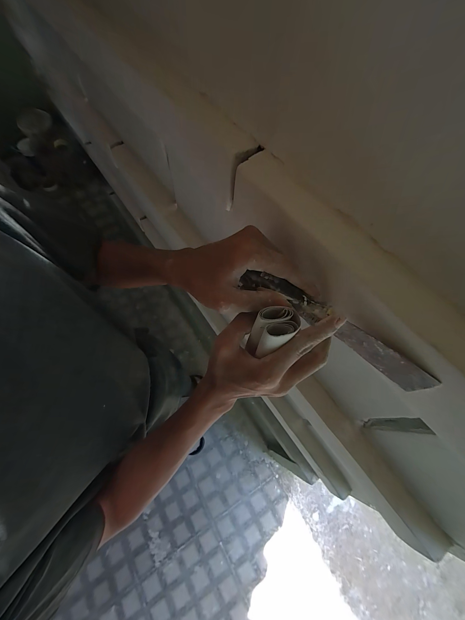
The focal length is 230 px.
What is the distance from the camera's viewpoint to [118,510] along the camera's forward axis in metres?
0.297

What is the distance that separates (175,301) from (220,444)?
3.120ft

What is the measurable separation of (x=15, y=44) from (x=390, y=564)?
305.9cm

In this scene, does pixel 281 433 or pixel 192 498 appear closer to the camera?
pixel 281 433

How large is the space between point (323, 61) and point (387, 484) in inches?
23.16

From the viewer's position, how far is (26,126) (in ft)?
3.934

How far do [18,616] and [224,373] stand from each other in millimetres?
242

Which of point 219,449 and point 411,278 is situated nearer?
point 411,278

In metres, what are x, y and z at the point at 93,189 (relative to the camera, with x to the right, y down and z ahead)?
(-0.809, -0.704, 1.329)

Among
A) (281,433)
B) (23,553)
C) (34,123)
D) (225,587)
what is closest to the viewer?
(23,553)

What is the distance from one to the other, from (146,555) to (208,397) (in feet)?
4.693

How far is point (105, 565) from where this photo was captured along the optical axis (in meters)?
1.072

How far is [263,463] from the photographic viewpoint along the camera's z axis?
1.277 meters

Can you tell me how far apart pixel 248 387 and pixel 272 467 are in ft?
4.348

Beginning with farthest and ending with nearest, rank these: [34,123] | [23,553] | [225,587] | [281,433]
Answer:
[34,123], [225,587], [281,433], [23,553]

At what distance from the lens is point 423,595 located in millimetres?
1059

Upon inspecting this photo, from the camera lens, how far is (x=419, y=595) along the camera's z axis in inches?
41.77

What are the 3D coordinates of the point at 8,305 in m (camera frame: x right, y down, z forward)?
(-0.179, -0.003, 0.182)

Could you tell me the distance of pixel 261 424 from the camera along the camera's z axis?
1.329 metres

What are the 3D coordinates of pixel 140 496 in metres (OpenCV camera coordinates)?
(-0.122, 0.248, 0.303)

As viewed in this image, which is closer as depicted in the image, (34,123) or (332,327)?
(332,327)

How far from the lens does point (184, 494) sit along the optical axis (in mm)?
1206

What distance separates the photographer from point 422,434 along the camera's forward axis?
0.266 metres
